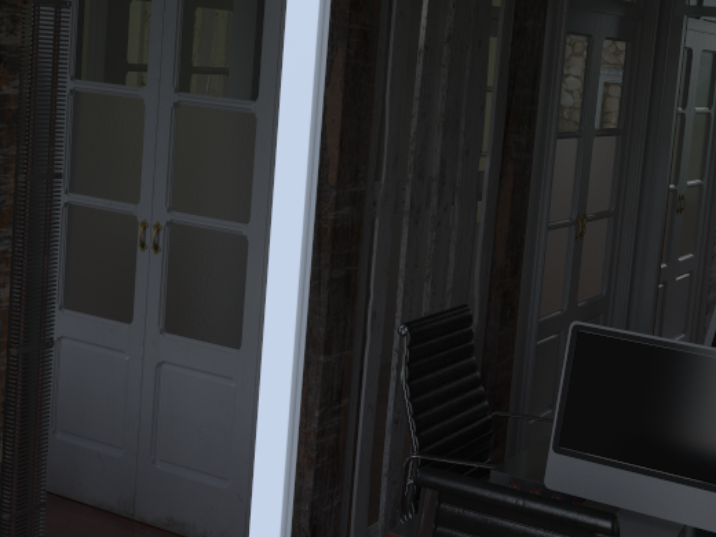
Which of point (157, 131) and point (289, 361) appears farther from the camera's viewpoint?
point (157, 131)

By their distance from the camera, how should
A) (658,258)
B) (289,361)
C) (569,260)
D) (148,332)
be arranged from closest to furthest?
1. (289,361)
2. (148,332)
3. (569,260)
4. (658,258)

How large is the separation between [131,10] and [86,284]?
105 cm

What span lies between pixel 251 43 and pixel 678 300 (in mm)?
3912

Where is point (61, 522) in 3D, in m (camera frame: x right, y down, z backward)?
(-1.08, 0.93, -4.69)

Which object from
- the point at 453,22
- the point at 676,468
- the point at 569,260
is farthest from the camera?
the point at 569,260

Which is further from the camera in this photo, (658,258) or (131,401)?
(658,258)

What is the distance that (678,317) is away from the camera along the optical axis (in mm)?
7291

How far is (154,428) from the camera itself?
465cm

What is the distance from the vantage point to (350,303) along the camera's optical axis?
395cm

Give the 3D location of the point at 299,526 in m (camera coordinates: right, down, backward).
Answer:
(-0.18, 0.82, -3.98)

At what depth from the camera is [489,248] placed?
4.86m

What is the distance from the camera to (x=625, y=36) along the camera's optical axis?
19.0 ft

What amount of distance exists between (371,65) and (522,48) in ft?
3.74

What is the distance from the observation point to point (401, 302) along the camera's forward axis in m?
4.32

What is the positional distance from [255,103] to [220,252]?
554 millimetres

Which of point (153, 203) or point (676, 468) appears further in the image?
point (153, 203)

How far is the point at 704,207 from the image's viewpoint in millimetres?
7378

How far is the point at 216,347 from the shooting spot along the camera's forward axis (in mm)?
4451

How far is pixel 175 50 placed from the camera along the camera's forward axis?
14.4ft

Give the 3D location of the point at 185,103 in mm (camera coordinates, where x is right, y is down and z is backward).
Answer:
(-615, -591, -4414)

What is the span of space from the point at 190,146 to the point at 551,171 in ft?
5.14

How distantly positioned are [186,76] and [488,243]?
52.9 inches
